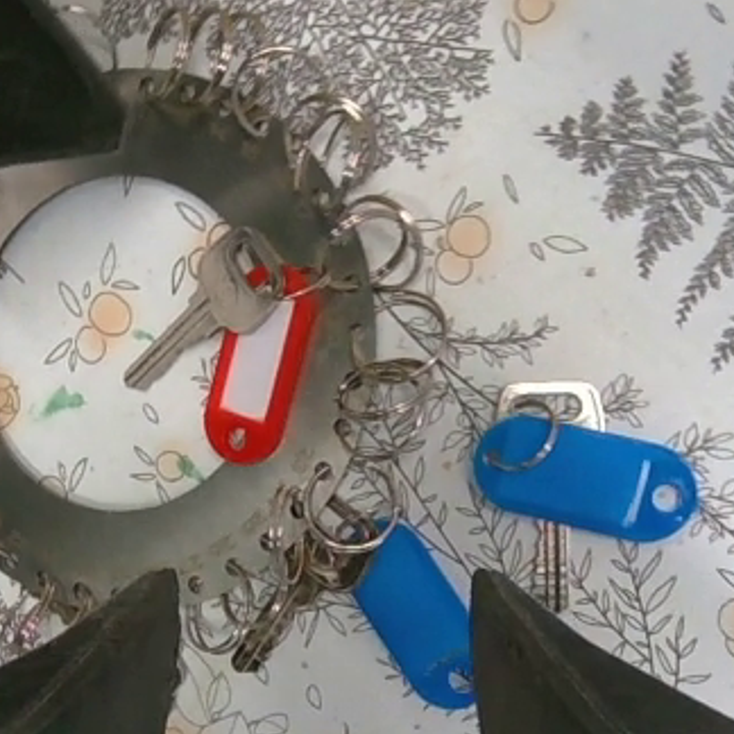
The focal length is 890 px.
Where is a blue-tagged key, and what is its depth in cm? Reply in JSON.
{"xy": [608, 483], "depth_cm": 19.6}
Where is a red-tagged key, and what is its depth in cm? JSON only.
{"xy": [261, 365], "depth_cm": 21.5}
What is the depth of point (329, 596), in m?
0.221
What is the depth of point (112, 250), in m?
0.233
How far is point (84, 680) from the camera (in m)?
0.096
